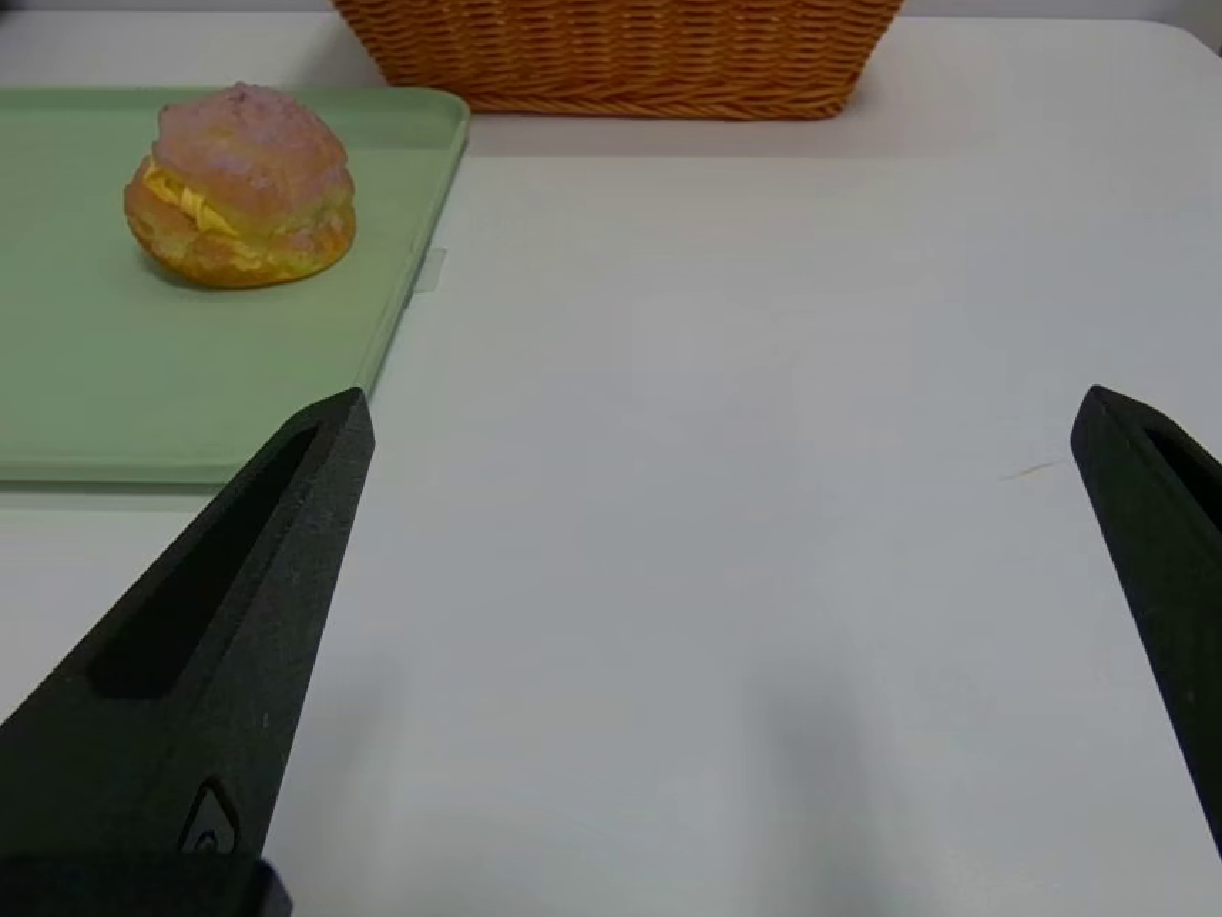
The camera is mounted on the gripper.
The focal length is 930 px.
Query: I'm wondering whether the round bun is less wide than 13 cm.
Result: Yes
